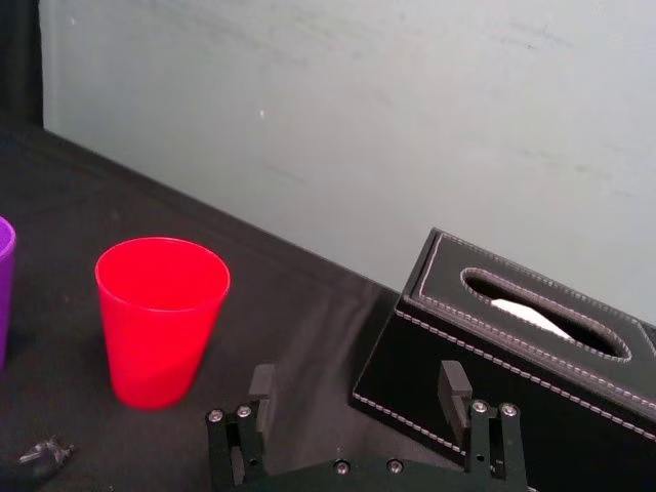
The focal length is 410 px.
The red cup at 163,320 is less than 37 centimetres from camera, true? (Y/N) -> Y
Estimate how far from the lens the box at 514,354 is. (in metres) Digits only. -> 0.217
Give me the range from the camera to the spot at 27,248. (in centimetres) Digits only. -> 30.4
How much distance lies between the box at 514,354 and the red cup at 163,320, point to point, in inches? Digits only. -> 7.1
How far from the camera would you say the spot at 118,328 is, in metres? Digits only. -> 0.189
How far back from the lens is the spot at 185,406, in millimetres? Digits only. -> 236
